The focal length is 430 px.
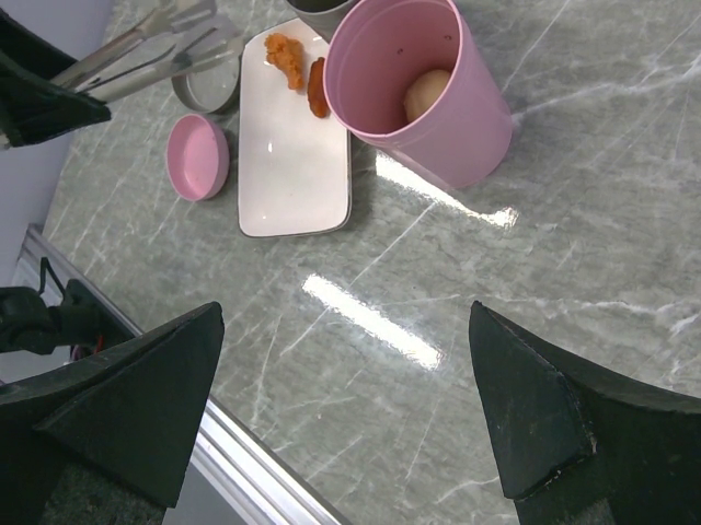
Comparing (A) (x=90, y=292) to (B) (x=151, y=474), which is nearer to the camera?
(B) (x=151, y=474)

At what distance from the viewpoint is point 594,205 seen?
357 millimetres

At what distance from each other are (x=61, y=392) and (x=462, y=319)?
36.4 cm

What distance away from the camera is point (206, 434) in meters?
0.556

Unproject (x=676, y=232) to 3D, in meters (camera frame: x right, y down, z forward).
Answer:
(0.245, -0.022, 0.328)

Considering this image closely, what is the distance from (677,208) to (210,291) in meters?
0.511

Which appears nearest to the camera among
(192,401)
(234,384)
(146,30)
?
(192,401)

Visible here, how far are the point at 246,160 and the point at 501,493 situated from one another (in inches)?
17.42

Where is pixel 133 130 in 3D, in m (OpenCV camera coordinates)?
(-0.361, -0.208, 0.684)

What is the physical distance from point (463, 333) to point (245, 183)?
0.306m

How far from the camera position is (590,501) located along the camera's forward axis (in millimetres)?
72

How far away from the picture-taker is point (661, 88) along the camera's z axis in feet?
1.116

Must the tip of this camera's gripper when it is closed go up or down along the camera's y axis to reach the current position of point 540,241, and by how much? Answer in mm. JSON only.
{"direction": "up", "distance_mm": 35}

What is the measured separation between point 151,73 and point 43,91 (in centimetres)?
9.0

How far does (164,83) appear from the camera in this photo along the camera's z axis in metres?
0.652

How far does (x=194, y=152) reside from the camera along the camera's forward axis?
59.2 centimetres

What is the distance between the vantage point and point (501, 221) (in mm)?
394

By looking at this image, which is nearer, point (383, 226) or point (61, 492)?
point (61, 492)

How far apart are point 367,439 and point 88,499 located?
1.301ft

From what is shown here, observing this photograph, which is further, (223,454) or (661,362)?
(223,454)

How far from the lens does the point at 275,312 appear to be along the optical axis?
51.5 centimetres

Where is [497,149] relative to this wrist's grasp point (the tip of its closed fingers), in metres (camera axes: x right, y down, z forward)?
(0.127, -0.116, 0.226)

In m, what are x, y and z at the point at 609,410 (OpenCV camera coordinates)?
(0.038, 0.023, 0.065)

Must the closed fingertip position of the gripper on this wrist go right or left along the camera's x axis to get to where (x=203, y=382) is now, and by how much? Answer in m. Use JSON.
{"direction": "left", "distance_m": 0.042}

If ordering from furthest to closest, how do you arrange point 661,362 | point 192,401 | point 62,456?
point 661,362 > point 192,401 > point 62,456

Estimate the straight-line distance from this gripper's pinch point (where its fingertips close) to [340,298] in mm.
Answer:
324

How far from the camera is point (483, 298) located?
39.6 cm
